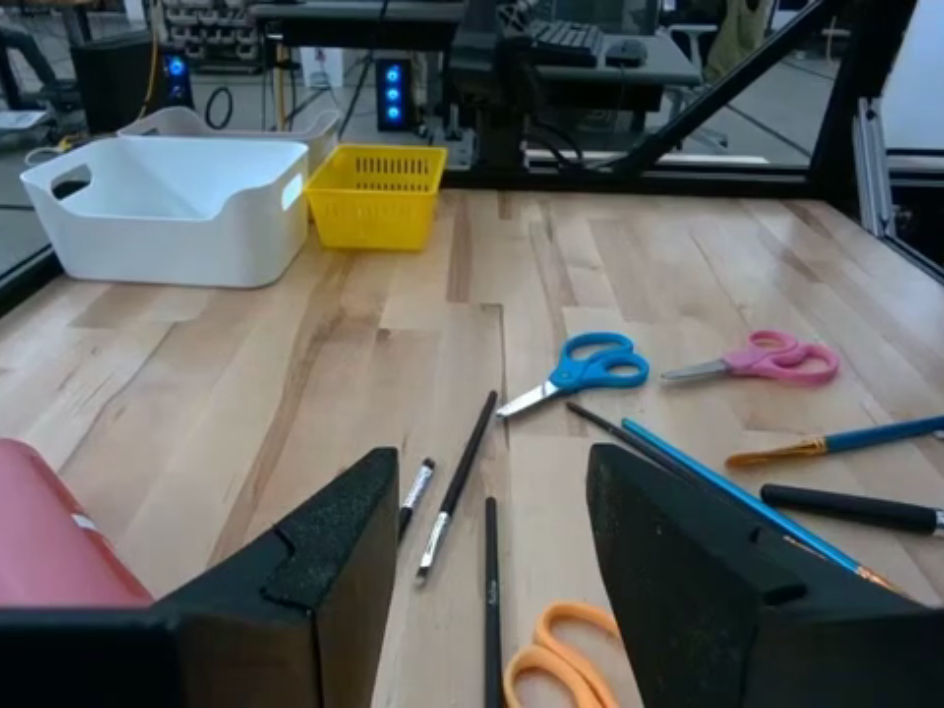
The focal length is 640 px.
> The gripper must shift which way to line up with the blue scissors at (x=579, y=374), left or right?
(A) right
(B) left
A
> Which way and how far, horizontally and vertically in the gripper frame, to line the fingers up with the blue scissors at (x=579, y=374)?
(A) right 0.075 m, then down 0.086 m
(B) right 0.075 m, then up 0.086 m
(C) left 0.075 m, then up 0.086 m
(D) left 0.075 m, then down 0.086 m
A
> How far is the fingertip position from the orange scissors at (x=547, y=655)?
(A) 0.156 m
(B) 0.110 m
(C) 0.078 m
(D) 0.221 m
A
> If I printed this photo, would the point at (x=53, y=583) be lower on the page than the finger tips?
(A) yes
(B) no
A
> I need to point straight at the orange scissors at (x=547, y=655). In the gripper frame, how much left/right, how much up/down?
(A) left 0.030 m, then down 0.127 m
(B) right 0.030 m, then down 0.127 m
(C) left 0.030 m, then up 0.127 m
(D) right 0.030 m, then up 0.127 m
B
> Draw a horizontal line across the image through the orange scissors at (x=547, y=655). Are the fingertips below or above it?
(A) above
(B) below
A
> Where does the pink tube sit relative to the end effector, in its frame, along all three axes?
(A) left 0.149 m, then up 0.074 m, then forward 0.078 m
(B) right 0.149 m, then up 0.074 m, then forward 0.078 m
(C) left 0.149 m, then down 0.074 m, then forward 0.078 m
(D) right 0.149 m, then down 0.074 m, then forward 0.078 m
C
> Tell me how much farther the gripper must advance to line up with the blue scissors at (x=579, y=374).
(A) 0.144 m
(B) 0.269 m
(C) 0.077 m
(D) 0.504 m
B
